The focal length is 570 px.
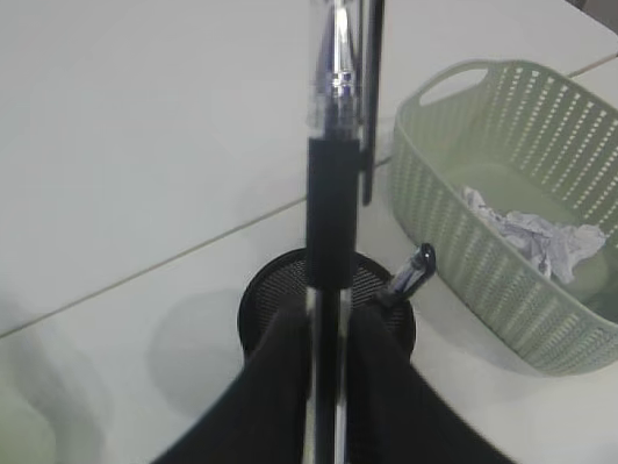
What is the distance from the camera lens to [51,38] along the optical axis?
545 millimetres

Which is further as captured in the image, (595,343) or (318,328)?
(595,343)

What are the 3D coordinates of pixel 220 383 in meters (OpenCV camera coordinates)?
(-0.054, 0.092, 0.355)

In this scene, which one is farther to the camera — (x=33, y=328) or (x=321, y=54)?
(x=33, y=328)

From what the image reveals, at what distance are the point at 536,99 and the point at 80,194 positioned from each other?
355 millimetres

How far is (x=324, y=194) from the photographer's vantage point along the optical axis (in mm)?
110

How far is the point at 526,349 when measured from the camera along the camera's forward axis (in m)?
0.360

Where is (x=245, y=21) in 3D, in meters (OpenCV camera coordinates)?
(-0.066, -0.219, 0.587)

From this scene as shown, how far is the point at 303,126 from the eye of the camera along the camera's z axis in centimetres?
49.9

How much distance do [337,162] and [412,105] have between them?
30.4 cm

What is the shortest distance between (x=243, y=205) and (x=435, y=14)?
34.3 cm

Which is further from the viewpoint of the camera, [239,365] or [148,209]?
[148,209]

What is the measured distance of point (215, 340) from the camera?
37.1 centimetres

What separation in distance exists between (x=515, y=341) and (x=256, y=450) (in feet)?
1.066

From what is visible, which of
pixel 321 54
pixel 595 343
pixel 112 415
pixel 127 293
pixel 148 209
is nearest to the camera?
pixel 321 54

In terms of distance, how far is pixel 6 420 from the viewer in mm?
309

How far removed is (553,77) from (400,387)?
1.307 feet

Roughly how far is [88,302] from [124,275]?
29 millimetres

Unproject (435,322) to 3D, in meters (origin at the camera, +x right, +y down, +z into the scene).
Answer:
(0.085, 0.061, 0.391)

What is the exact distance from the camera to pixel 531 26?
0.623m

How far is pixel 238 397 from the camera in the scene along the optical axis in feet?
0.281

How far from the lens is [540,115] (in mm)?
441

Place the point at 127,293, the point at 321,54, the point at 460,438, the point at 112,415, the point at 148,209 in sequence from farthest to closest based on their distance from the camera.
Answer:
the point at 148,209, the point at 127,293, the point at 112,415, the point at 321,54, the point at 460,438
